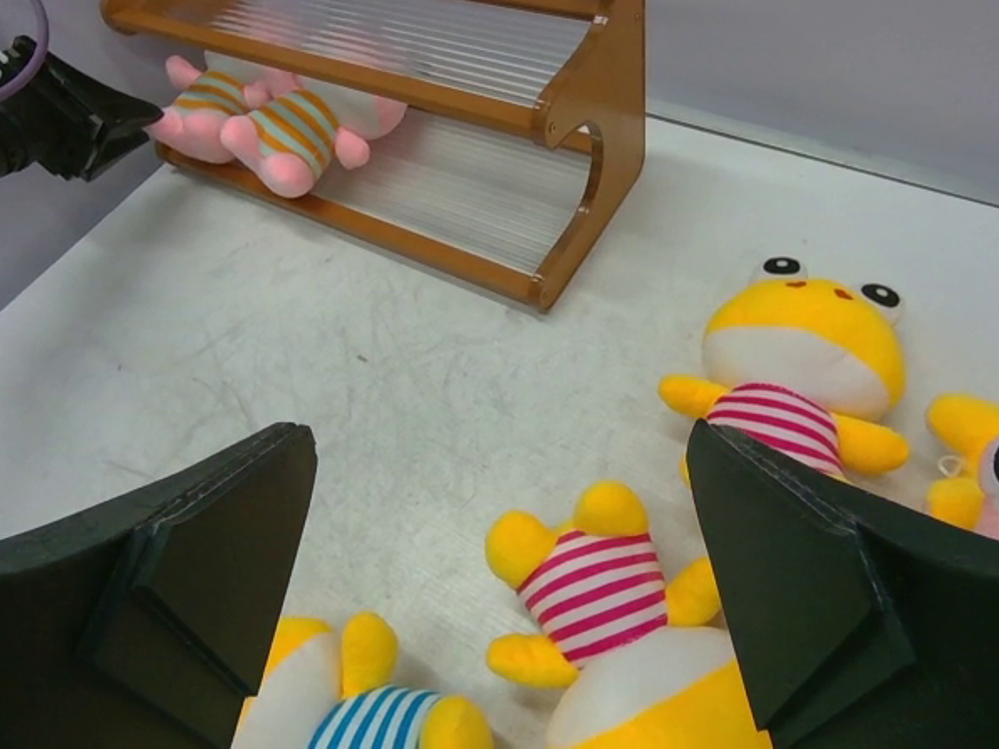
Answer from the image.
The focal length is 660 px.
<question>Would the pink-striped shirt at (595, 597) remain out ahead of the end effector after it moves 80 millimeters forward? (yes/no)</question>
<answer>No.</answer>
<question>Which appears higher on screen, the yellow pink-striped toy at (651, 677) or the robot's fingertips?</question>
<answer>In the image, the robot's fingertips appear higher than the yellow pink-striped toy at (651, 677).</answer>
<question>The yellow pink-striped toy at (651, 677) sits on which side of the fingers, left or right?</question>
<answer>Right, I think.</answer>
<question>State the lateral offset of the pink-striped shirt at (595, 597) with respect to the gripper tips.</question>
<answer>53 millimeters right or so.</answer>
